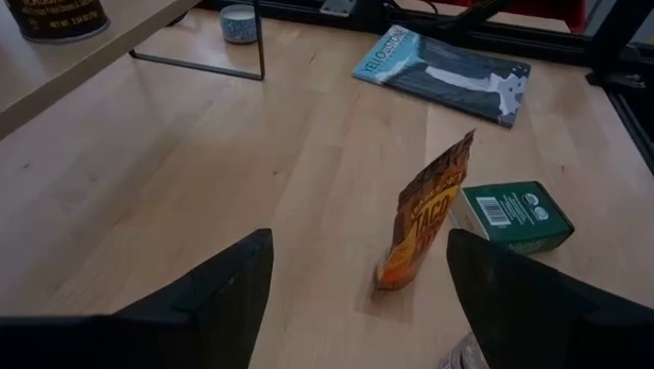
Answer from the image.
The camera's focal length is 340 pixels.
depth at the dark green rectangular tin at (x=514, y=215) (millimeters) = 284
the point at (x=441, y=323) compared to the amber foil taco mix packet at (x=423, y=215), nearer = amber foil taco mix packet at (x=423, y=215)
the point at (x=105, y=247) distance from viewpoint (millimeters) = 280
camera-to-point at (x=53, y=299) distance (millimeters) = 249
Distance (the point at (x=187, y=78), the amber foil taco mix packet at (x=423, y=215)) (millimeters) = 383
